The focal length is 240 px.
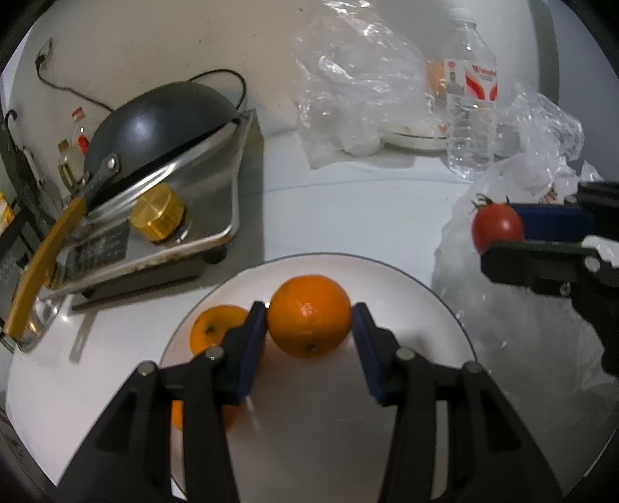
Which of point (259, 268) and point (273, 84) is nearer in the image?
point (259, 268)

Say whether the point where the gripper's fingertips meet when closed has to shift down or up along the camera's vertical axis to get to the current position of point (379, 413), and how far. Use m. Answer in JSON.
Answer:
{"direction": "down", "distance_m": 0.051}

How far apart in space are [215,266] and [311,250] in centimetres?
9.4

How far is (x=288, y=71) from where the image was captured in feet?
1.344

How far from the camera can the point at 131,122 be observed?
0.685 feet

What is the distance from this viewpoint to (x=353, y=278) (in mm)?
146

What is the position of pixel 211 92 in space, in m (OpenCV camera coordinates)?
(-0.153, -0.250, 0.294)

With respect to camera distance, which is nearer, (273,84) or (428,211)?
(428,211)

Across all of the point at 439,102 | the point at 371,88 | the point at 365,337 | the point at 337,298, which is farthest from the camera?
the point at 439,102

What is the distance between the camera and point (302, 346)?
0.334ft

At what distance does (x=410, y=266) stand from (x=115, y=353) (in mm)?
279

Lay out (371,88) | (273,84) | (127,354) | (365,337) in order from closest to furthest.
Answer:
1. (365,337)
2. (127,354)
3. (371,88)
4. (273,84)

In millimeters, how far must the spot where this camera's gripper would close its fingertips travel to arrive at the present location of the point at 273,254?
92

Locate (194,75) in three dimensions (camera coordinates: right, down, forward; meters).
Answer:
(-0.250, -0.385, 0.375)

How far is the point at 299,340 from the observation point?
10.1cm

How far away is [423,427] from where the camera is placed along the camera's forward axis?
0.042m

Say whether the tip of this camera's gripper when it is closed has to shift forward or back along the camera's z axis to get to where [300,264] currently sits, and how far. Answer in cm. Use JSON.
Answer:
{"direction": "forward", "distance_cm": 2.4}

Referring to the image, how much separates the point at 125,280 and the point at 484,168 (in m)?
0.453

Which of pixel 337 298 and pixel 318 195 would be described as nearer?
pixel 337 298

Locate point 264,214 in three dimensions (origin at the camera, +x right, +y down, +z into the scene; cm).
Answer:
(-4.8, -4.0, 26.2)

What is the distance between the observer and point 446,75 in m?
0.186

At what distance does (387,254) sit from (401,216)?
0.053 metres

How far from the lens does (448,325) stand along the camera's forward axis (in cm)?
10.5

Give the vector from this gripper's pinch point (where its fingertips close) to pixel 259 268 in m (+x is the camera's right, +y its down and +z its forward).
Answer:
(-0.032, -0.022, 0.025)

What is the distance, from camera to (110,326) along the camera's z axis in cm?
18.0

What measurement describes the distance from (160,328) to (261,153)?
0.355 metres

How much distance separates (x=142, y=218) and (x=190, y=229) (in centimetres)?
3.6
